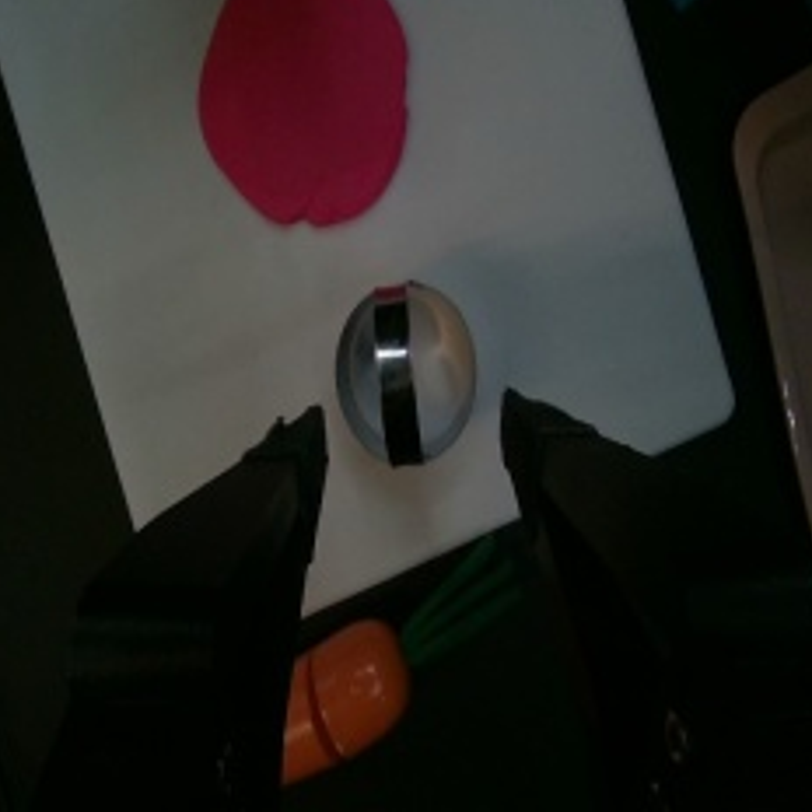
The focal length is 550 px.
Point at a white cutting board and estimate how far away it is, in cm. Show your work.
Pixel: (533, 187)
Edges: (68, 284), (652, 113)
Size in pixels = √((652 - 68)² + (284 - 113)²) = 609 px
Physical size ≈ 26.7 cm
Distance from the camera = focal length × physical size / size in pixels = 550 × 26.7 / 609 = 24.1 cm
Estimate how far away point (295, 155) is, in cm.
24.2
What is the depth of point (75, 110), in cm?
25.1
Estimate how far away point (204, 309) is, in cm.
24.9
